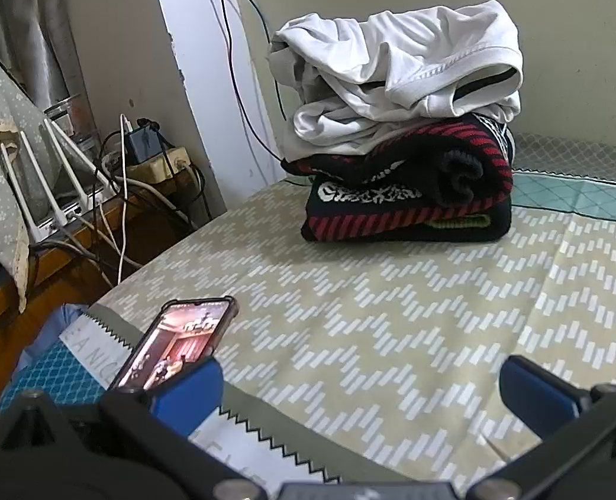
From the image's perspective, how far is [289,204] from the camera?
519 mm

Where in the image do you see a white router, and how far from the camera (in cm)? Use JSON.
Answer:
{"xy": [61, 219], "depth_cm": 62.6}

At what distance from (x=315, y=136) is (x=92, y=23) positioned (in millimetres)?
709

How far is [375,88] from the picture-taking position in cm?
36.2

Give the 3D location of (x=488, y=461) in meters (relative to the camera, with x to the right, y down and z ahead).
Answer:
(0.084, 0.102, 0.181)

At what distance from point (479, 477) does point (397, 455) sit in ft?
0.14

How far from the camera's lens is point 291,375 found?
27.3cm

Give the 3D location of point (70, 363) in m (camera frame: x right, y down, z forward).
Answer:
(-0.227, 0.104, 0.363)

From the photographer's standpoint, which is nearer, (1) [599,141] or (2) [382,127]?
(2) [382,127]

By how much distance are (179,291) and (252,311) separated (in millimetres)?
107

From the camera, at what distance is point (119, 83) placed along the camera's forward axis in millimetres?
785

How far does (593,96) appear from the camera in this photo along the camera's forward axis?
0.41 metres

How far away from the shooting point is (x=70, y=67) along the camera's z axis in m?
0.86

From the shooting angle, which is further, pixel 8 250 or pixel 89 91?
pixel 89 91

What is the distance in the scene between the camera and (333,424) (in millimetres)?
232

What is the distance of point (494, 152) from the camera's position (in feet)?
0.96

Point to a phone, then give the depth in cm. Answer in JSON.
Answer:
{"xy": [176, 342], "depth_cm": 32.9}

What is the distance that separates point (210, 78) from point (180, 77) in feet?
0.18

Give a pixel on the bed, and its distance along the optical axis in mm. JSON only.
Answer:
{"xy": [415, 324], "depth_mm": 284}

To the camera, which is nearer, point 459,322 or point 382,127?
point 459,322

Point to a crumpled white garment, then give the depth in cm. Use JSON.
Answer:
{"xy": [397, 65], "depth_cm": 33.8}
